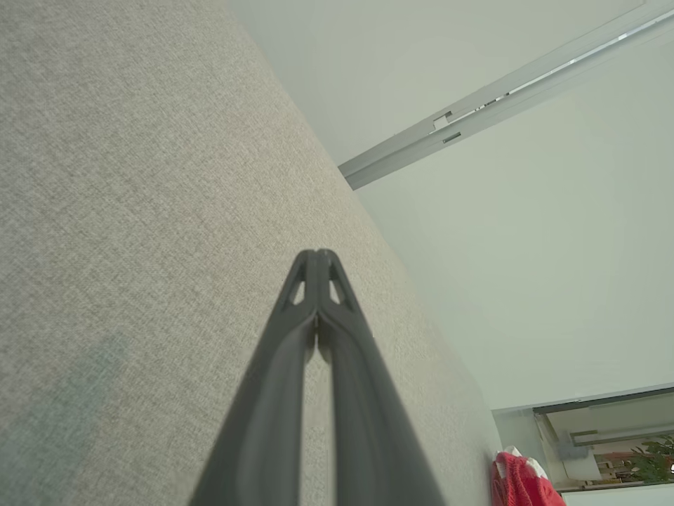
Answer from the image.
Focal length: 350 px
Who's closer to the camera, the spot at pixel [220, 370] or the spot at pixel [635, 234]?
The spot at pixel [220, 370].
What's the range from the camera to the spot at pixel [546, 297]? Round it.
Approx. 0.91 m.
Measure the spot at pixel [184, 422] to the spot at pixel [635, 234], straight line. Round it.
Approx. 0.95 m.
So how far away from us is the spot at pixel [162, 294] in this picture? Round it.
Approx. 0.16 m.
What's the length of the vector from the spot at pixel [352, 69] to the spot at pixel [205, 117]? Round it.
Approx. 0.49 m.
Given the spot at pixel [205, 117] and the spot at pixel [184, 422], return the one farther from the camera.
The spot at pixel [205, 117].
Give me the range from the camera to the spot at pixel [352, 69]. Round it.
Approx. 0.62 m.
